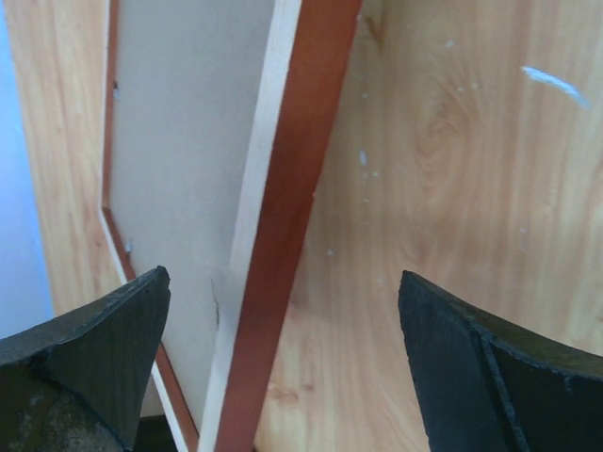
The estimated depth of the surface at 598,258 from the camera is 20.2 cm.
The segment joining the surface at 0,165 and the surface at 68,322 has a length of 55.1 cm.
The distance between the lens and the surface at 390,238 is 26.2 cm.
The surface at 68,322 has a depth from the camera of 9.1 cm.
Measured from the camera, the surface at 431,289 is 12.1 cm away.
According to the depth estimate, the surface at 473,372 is 9.1 cm from the camera.
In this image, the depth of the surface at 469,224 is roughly 23.3 cm.
